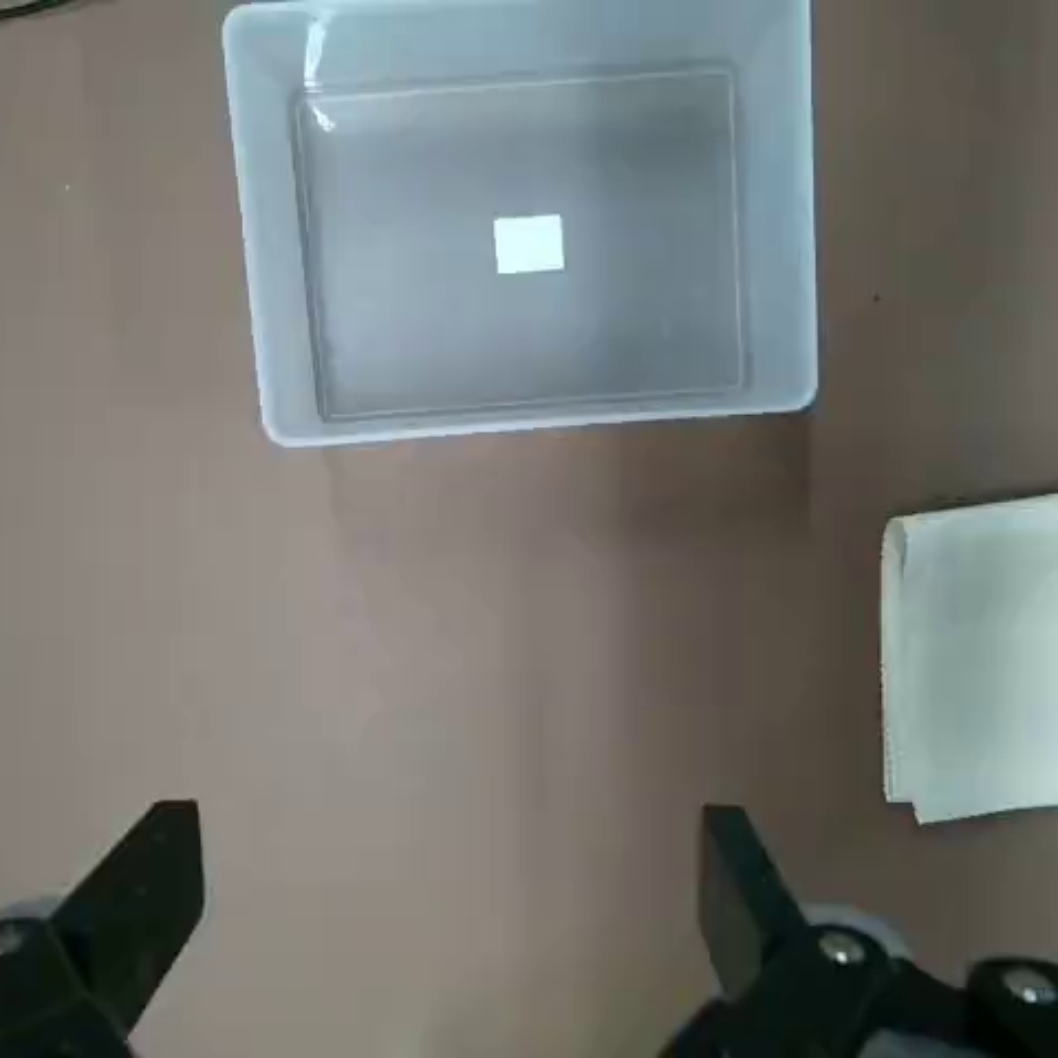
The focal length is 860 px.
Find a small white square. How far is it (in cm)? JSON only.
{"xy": [525, 241], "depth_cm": 57.9}
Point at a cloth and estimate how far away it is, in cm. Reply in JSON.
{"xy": [1039, 618], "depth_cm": 59.8}
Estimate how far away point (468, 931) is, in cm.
64.7
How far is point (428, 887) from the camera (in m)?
0.642
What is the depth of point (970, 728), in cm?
60.9
